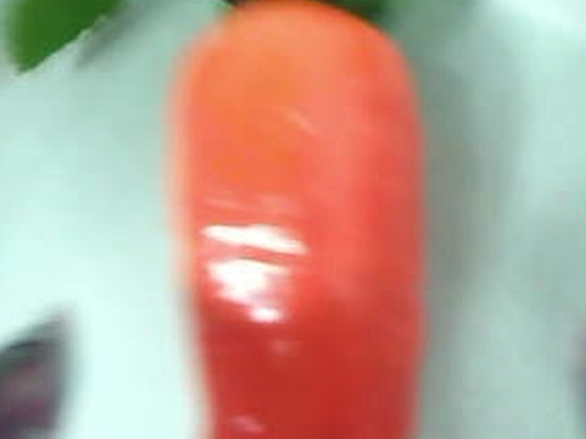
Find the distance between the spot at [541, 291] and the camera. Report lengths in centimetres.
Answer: 16.1 cm.
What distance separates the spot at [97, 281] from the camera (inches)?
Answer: 7.3 in.
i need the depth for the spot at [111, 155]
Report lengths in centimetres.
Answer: 18.9 cm.
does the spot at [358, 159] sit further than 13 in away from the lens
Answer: No.
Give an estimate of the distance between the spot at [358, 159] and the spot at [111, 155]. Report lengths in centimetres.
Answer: 7.0 cm.
